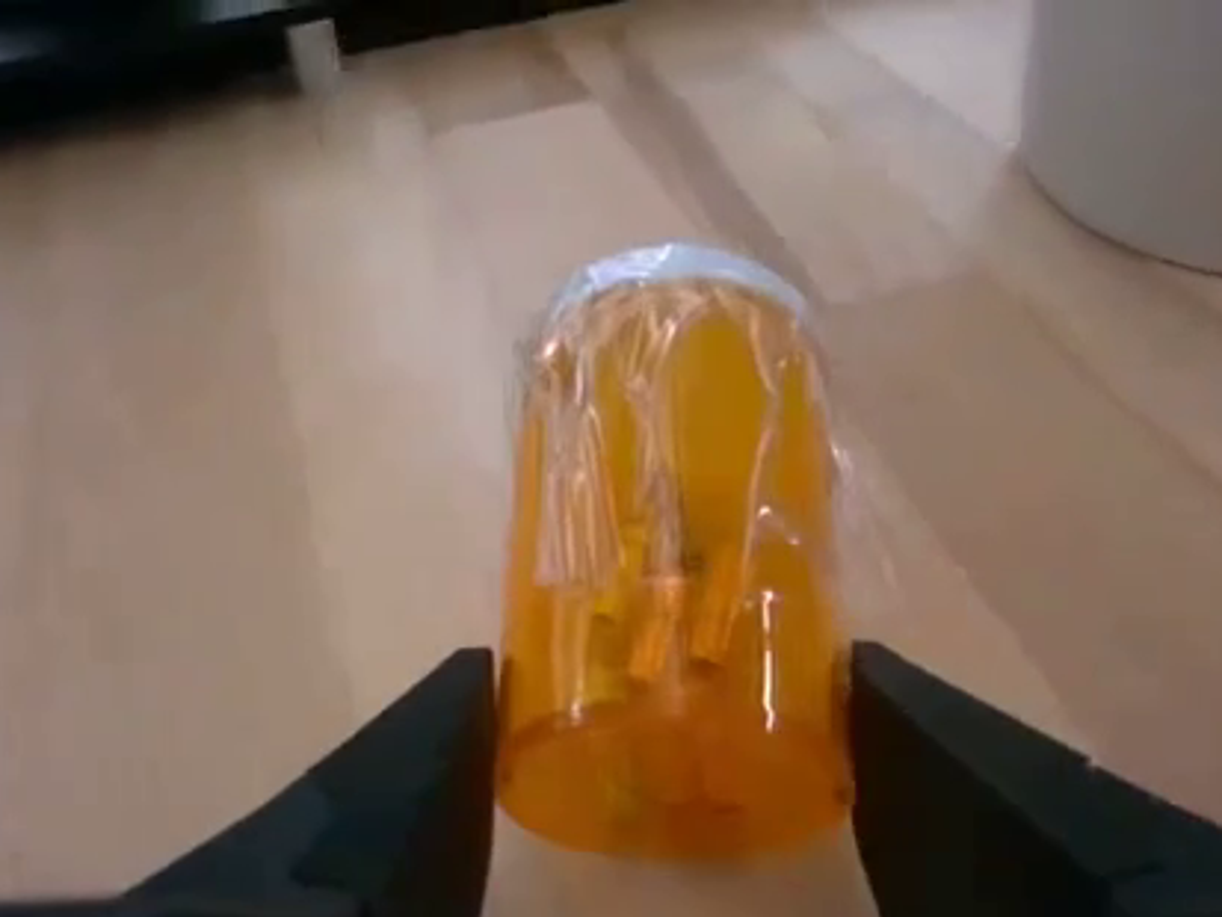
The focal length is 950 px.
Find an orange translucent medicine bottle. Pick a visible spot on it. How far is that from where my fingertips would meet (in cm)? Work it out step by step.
Where the fingertips would meet: at (684, 697), depth ≈ 10.9 cm
Orange translucent medicine bottle: at (670, 563), depth ≈ 9.6 cm
Ahead = object depth - fingertip depth = 9.6 - 10.9 = -1.3 cm
Right of the fingertips ≈ -0.3 cm
Down from the fingertips ≈ -1.6 cm
Straight-line distance = √(ahead² + right² + down²) = √((-1.3)² + (-0.3)² + (-1.6)²) = 2.1 cm
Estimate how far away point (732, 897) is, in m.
0.121
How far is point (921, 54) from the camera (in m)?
0.266
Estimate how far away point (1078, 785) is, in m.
0.070
